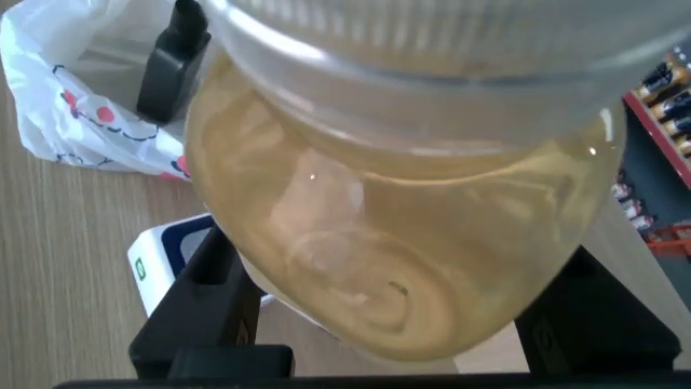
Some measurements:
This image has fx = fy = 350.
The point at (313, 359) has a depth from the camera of 37.9 cm.
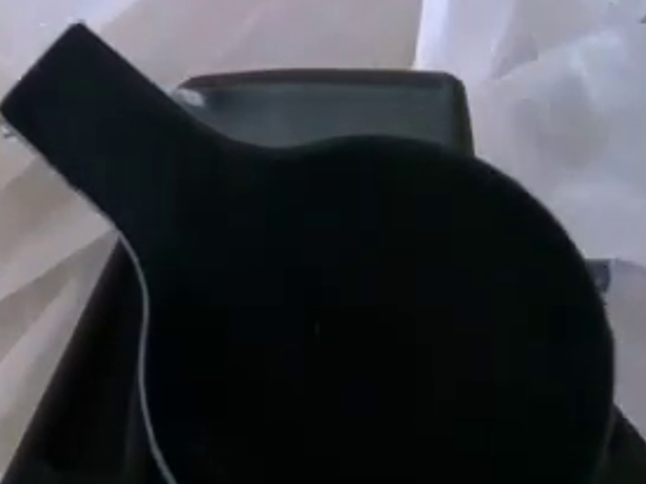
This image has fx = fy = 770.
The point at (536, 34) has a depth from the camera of 22.9 cm.
